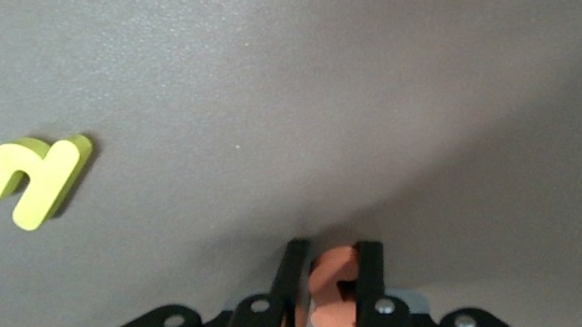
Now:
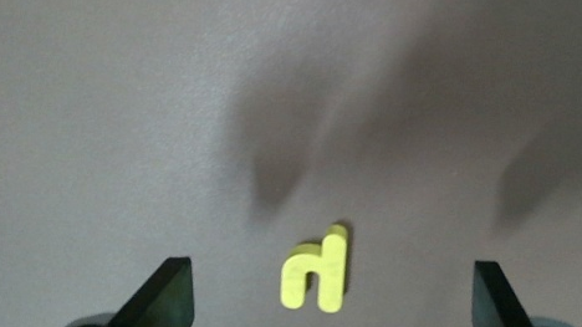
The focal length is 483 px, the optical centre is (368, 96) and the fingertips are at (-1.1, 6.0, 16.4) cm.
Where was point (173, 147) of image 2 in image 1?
out of view
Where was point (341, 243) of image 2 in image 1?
[74, 156]
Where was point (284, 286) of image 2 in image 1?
out of view
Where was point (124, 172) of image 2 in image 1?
out of view
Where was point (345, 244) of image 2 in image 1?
[78, 159]
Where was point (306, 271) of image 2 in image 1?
[17, 169]
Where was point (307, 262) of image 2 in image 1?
[24, 159]
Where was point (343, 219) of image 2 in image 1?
[97, 134]
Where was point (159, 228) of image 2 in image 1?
out of view
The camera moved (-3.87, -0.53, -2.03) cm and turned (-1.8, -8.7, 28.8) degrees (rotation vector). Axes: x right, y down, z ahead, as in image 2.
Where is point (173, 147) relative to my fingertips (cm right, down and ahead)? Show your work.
Same point in image 1: out of view, so can't triangulate
Depth: about 17.9 cm
Right of the camera = (x - centre x) * depth / focal length = (173 - 368) * 17.9 / 483 = -7.2 cm
Down from the camera = (y - centre y) * depth / focal length = (147 - 96) * 17.9 / 483 = 1.9 cm
Offset = (right, down, depth) - fingertips = (-7.2, 1.9, 17.9) - (-1.1, 6.0, 16.4) = (-6.1, -4.1, 1.5) cm
Between the fingers? no
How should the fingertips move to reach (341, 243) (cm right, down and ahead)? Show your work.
Same point in image 1: (74, 156)
Lens distortion: small
Without the rotation = (74, 156) rotated by (1.8, 8.7, -28.8) degrees = (221, 245)
Disparity in x = 221 - 341 = -120 px
Pixels from centre = 221 - 368 = -147 px
Depth = (focal length * move right - pixels from centre * move ahead) / disparity = (483 * (-3.87) - (-147) * (-2.03)) / (-120) = (-1869.21 - 298.41) / (-120) = -2167.62 / (-120) = 18.1 cm
Right of the camera = (x - centre x) * depth / focal length = (341 - 368) * 18.1 / 483 = -1.0 cm
Down from the camera = (y - centre y) * depth / focal length = (243 - 96) * 18.1 / 483 = 5.5 cm
Offset = (right, down, depth) - fingertips = (-1.0, 5.5, 18.1) - (-1.1, 6.0, 16.4) = (0.1, -0.5, 1.7) cm
Between the fingers? no
